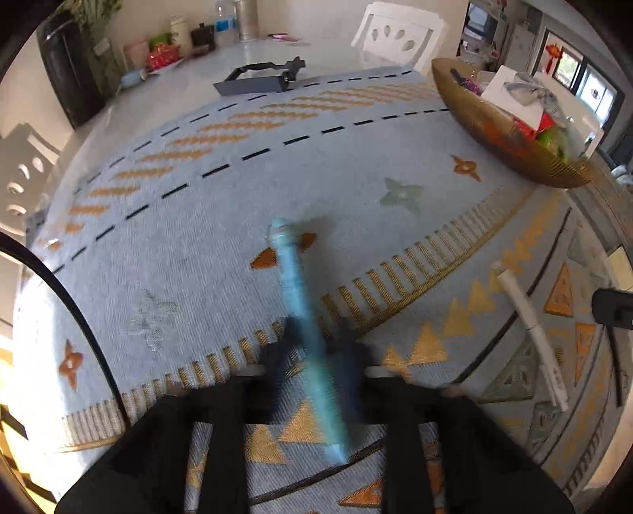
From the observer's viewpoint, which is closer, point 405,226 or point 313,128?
point 405,226

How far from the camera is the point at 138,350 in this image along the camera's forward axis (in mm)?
118

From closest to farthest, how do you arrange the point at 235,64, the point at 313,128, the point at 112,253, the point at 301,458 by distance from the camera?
the point at 301,458 < the point at 112,253 < the point at 313,128 < the point at 235,64

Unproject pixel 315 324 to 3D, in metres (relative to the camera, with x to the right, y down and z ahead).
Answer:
(0.001, 0.030, 0.118)

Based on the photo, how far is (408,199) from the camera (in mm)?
173

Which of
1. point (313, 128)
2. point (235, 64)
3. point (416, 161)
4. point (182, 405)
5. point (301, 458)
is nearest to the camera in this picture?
point (182, 405)

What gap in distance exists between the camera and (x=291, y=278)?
5.00 inches

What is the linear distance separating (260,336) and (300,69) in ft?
1.371

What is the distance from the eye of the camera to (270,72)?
315 millimetres

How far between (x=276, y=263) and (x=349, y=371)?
0.084 metres

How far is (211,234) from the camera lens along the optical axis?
157 millimetres

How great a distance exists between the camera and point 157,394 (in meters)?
0.107

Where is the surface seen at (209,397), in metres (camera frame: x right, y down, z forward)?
(-0.035, 0.045, 0.067)

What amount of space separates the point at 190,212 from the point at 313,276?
0.108 metres

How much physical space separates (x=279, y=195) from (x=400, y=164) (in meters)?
0.110

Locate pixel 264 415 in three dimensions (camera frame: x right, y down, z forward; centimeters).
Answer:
(-1.6, 5.0, 6.8)

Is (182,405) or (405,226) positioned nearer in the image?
(182,405)

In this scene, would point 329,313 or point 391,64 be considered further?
point 391,64

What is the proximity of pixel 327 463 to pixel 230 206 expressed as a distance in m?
0.177

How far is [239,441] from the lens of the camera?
48 mm

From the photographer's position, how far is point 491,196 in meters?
0.181

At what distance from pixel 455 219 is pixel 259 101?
10.30 inches

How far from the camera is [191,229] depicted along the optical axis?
159 millimetres
